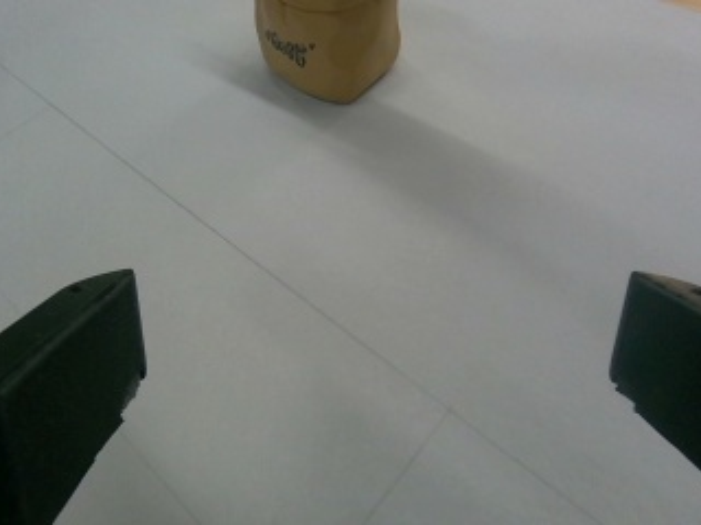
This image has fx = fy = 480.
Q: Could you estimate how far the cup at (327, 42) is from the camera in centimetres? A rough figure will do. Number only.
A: 24
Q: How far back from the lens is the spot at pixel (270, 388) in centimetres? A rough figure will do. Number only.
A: 20
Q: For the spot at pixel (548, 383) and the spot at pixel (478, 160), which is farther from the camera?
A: spot at pixel (478, 160)
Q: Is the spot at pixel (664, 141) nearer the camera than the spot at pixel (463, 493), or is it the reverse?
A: spot at pixel (463, 493)
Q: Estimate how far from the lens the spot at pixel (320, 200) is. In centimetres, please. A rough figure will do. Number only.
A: 25
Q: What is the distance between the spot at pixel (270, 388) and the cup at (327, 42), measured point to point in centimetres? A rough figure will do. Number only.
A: 17
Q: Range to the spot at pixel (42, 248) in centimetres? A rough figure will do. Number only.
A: 24
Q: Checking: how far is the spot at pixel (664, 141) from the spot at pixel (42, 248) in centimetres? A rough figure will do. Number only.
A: 33
